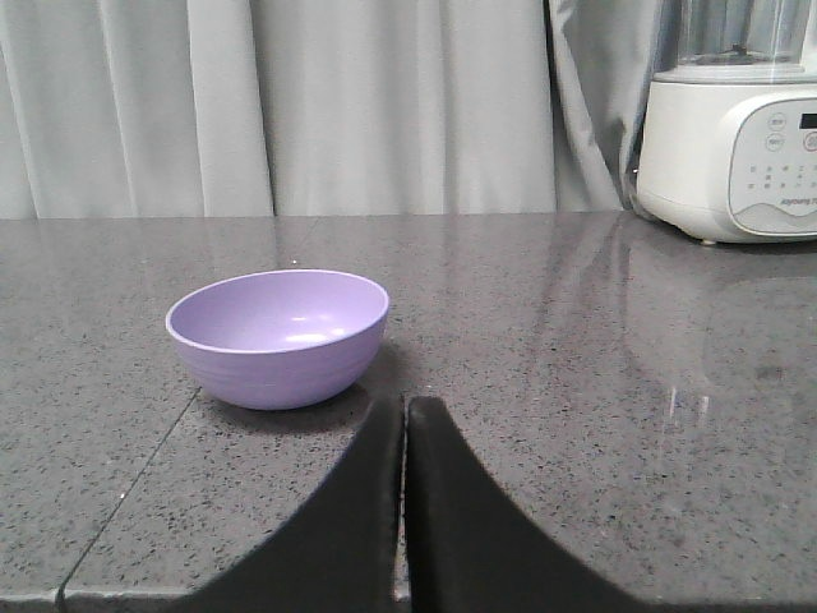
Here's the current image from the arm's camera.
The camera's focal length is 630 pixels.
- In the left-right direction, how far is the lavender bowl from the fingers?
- left 8.6cm
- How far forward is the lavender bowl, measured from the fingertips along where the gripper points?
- 29.7cm
